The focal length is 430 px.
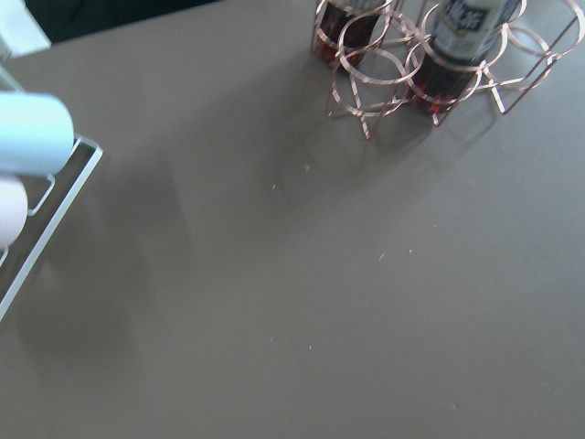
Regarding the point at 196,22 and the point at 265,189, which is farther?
the point at 196,22

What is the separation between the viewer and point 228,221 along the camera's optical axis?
17.89 inches

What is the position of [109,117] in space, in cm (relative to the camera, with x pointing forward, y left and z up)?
(47.1, 20.4, 11.6)

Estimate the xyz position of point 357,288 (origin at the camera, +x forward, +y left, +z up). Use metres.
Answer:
(0.447, -0.068, -0.070)

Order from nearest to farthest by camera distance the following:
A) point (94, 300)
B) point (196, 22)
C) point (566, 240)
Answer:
1. point (94, 300)
2. point (566, 240)
3. point (196, 22)

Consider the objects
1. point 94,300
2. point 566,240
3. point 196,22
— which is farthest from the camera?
point 196,22

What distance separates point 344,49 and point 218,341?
0.351 metres

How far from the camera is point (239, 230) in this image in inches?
17.84

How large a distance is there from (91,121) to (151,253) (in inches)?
6.49

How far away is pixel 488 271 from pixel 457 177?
0.355 feet

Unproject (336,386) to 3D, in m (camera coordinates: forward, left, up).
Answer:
(0.425, -0.044, -0.164)

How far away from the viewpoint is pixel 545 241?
47.0cm

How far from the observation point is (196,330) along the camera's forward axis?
16.87 inches

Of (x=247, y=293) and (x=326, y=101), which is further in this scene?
(x=326, y=101)

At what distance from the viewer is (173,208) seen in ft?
1.490

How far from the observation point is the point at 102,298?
43.0 cm

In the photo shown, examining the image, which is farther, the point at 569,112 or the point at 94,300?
the point at 569,112

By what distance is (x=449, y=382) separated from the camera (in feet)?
1.416

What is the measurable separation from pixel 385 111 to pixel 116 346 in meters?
0.383

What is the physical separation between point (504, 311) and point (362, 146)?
233 millimetres

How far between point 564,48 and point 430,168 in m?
0.245

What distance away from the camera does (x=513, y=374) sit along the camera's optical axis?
43.7 centimetres

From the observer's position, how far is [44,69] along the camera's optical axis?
479 mm
